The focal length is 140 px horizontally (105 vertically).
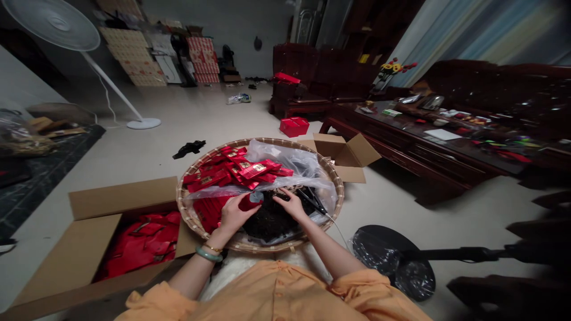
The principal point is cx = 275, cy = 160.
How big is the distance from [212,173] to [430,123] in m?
1.870

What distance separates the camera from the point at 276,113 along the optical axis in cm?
217.6

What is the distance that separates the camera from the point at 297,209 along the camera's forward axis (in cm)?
42.6

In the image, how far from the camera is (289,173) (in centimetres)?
56.6

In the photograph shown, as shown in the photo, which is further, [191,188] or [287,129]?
[287,129]

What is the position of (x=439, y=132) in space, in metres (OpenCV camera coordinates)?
(1.245, -0.278, 1.056)

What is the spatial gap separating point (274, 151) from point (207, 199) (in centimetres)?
35.3

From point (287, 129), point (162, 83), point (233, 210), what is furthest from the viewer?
point (162, 83)

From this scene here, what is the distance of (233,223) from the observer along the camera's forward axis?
36.1cm

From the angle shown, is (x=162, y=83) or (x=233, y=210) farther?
(x=162, y=83)

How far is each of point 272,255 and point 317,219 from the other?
0.237m

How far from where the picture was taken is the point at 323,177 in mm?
654

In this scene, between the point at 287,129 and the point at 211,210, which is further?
the point at 287,129

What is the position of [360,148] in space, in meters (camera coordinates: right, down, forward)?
(0.621, -0.111, 1.018)

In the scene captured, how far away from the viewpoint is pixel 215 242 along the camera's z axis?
0.332m

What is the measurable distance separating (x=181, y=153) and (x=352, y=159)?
1.537 metres

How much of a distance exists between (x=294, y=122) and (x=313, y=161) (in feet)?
4.086

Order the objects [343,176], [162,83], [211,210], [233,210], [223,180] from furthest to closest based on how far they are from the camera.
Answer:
[162,83] > [343,176] > [223,180] > [211,210] > [233,210]

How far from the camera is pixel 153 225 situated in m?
0.656

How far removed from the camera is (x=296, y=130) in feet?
5.507

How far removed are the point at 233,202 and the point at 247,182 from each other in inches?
5.48

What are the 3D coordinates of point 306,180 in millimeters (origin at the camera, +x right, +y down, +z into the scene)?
(115, 100, 522)

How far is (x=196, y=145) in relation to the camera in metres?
1.420
